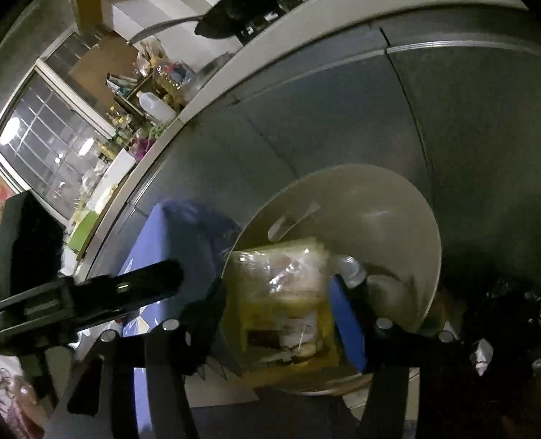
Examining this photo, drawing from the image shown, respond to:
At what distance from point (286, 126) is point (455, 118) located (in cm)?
35.0

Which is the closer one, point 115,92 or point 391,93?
point 391,93

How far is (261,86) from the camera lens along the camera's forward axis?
391mm

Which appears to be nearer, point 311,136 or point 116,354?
point 116,354

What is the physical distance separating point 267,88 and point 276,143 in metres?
0.18

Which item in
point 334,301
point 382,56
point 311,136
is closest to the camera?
point 334,301

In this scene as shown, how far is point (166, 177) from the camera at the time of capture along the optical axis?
777 millimetres

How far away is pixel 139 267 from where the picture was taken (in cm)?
35.0

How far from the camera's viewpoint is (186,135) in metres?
0.78

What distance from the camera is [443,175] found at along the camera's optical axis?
0.27 metres

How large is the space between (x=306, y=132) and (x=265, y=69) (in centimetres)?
15.9

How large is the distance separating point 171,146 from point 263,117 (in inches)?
17.80

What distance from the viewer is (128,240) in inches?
28.84

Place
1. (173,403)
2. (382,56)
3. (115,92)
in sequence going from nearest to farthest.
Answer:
(173,403)
(382,56)
(115,92)

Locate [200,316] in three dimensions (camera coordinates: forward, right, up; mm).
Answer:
(83, -29, -40)

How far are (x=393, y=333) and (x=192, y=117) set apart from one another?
2.813 feet

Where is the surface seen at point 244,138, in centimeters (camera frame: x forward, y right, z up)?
(63.9, -7.9, 24.5)

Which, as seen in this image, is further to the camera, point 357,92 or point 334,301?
point 357,92

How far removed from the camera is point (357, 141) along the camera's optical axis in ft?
1.19

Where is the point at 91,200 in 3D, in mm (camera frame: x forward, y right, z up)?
(994, -1054, 125)

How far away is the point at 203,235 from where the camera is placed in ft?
1.28

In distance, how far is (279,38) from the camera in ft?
0.80

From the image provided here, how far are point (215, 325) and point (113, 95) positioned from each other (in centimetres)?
151.9
